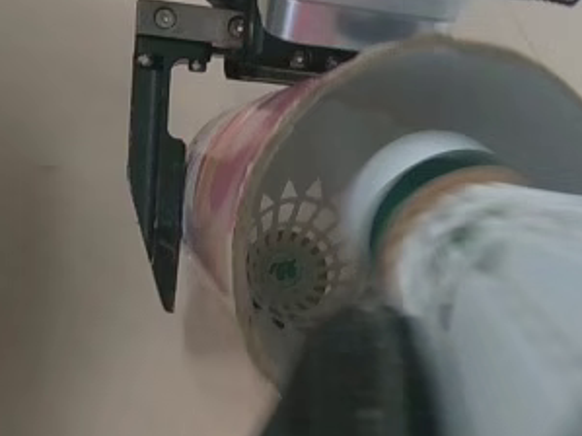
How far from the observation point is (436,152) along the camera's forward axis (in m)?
0.11

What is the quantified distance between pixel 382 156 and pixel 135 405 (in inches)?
5.22

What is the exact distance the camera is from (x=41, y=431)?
0.20m

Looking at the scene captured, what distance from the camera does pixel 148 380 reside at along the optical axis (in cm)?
22.2

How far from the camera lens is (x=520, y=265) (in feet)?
0.26

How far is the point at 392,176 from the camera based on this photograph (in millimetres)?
108

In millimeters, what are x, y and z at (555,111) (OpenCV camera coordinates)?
(42, -17, 120)

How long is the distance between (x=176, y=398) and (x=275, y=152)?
12.4 centimetres

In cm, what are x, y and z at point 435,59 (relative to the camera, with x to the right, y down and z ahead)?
(2.2, -2.4, 11.8)

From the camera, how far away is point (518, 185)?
0.317ft

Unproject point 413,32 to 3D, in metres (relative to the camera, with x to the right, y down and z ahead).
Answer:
(0.025, -0.038, 0.158)

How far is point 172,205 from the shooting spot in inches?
8.12

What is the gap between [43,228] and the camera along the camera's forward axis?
254 millimetres

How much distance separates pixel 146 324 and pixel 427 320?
16.7 centimetres

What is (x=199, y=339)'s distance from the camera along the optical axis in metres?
0.24

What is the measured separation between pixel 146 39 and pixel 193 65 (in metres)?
0.01

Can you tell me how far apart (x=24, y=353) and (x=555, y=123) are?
0.534 feet
